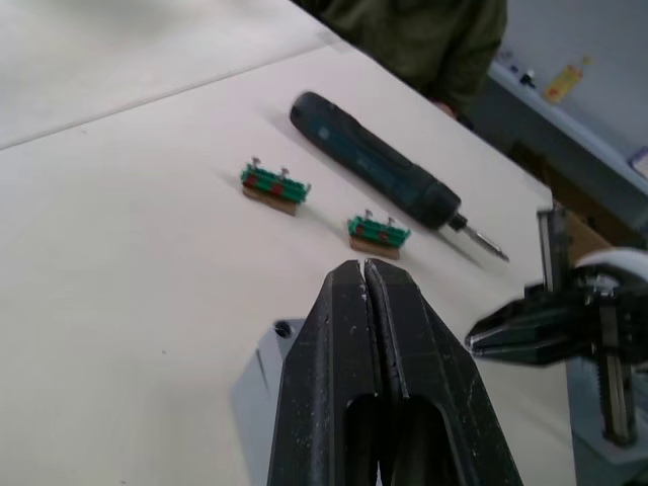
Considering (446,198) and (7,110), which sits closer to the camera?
(7,110)

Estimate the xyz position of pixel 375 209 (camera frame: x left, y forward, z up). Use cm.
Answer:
(-4.4, 34.9, 2.8)

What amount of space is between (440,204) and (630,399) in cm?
18.9

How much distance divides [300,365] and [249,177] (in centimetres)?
22.7

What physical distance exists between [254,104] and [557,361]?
0.313 metres

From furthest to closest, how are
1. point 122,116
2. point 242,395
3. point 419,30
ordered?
1. point 419,30
2. point 122,116
3. point 242,395

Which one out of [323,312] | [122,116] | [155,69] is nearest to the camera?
[323,312]

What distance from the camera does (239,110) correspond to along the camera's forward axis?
35.0 cm

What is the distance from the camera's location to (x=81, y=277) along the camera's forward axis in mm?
190

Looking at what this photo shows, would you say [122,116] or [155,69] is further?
[155,69]

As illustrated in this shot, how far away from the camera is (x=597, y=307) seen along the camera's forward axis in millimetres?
220

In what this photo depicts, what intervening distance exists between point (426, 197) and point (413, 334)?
11.45 inches

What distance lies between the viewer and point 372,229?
11.75 inches

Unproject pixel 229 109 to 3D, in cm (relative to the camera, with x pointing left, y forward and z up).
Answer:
(8.2, 34.4, 11.4)

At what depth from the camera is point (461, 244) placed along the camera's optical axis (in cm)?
37.6

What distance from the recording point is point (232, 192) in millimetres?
277

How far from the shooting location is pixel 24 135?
0.229m

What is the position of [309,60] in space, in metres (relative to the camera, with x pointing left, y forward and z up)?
(0.019, 0.502, 0.229)

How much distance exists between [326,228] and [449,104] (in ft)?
2.431

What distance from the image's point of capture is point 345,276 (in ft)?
0.270

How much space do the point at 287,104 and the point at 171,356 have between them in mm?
287

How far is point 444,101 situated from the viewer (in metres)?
0.912

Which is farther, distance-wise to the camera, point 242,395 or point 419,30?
point 419,30
